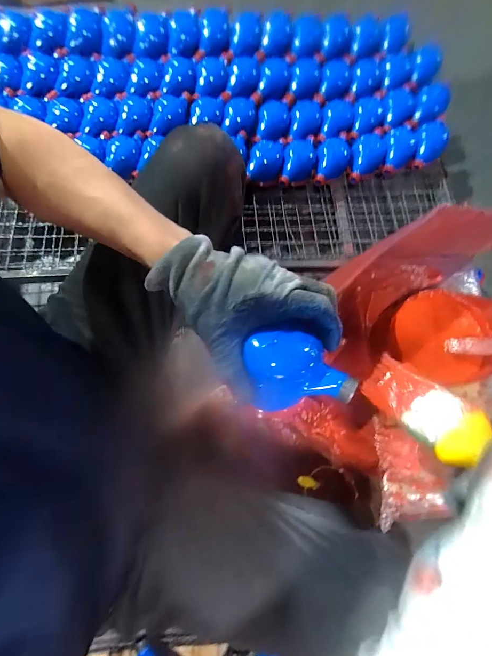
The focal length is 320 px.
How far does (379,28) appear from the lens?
0.824 meters

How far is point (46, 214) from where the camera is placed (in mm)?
298

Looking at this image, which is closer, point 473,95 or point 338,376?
point 338,376

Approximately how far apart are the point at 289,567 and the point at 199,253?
346 mm

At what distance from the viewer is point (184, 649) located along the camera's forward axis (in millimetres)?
550

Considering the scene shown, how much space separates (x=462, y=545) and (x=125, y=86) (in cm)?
108.3

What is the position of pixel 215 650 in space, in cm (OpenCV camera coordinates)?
(-5.3, 55.4, 54.6)

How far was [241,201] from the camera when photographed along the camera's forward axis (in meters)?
0.462

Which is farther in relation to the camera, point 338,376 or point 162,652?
point 162,652

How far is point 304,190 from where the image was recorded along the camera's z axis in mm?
921

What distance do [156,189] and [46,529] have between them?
0.379m

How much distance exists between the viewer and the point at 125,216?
263 millimetres

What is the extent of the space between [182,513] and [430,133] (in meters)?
0.944

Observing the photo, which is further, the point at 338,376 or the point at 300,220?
the point at 300,220

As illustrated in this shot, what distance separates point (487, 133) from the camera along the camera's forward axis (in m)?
1.237

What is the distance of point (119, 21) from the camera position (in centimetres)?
84.4

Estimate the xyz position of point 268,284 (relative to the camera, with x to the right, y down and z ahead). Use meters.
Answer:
(0.018, -0.035, 0.253)

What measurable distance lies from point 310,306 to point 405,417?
0.104 metres

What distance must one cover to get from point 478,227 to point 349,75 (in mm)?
603

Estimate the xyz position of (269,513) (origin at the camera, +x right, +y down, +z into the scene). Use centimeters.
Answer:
(2.8, 22.5, 38.7)

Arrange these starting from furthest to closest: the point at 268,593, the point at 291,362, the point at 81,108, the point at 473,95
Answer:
1. the point at 473,95
2. the point at 81,108
3. the point at 268,593
4. the point at 291,362

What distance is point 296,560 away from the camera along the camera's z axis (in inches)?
13.97

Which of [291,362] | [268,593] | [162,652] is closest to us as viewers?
[291,362]
